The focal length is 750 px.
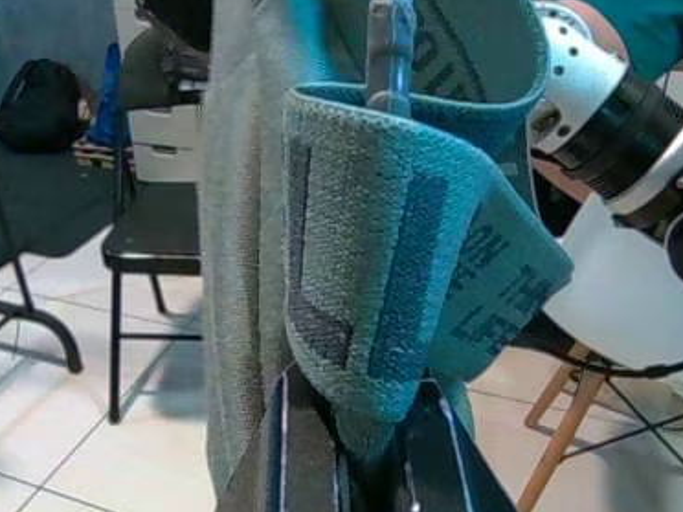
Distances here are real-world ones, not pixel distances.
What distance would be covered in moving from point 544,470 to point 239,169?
3.358ft

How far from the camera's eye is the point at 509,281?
107 mm

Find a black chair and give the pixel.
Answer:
(155,208)

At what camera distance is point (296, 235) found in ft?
0.243

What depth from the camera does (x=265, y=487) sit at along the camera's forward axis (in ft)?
0.230

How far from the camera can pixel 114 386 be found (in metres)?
1.346

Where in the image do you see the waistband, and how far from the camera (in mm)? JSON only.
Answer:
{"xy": [399, 261], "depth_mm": 69}

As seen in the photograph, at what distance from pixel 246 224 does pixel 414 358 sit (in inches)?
2.17

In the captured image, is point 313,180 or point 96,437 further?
point 96,437

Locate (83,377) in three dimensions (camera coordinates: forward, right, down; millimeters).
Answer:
(1489, -527, 246)

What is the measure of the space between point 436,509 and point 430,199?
0.029 metres

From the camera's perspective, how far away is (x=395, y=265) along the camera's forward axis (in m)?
0.070

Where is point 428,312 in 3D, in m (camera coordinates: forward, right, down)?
(0.073, 0.008, 0.005)

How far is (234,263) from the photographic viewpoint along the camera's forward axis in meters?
0.121

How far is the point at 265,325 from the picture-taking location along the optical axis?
0.113m

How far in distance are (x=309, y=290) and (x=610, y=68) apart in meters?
0.343

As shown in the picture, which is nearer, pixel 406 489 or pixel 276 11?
pixel 406 489

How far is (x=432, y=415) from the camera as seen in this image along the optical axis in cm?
7.9

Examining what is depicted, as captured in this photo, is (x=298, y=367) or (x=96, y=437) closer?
(x=298, y=367)
